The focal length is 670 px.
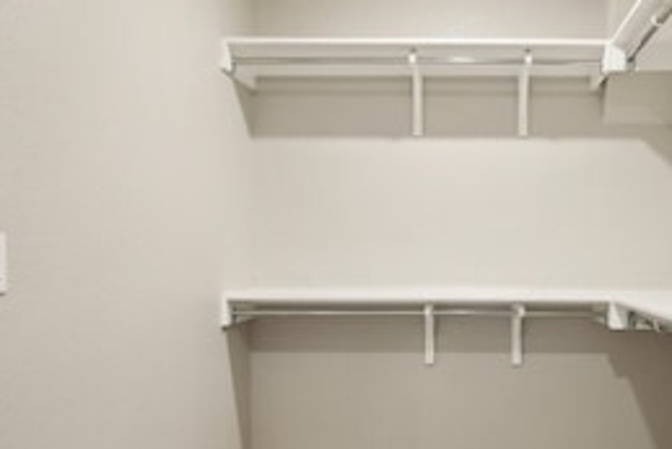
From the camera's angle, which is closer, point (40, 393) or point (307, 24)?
point (40, 393)

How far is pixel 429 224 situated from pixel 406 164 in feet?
0.90

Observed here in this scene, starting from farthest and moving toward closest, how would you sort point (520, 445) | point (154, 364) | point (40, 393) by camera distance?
point (520, 445) > point (154, 364) > point (40, 393)

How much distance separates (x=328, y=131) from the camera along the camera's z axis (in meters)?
2.94

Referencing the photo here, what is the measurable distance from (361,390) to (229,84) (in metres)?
1.36

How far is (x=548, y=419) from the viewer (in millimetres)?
2688

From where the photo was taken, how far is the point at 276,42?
255 cm

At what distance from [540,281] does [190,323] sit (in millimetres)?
1413

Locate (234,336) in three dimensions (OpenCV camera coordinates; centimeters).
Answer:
(-38, 46, 279)

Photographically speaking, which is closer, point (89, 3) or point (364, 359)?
point (89, 3)

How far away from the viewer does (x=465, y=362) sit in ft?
9.10

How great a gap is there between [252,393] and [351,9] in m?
1.71

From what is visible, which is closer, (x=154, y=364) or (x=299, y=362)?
(x=154, y=364)

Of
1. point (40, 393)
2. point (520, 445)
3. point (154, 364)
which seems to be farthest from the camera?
point (520, 445)

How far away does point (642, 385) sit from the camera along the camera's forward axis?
8.60 feet

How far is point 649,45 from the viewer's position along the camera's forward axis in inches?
89.2

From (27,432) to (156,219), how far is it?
30.7 inches

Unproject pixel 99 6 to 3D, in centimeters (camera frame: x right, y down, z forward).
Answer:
(-56, -54, 185)

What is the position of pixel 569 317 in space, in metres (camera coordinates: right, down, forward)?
(1.01, 0.40, 2.69)

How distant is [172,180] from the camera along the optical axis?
2.25m

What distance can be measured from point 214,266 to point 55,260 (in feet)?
3.15

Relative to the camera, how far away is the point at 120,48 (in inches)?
76.6

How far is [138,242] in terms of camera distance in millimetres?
2021
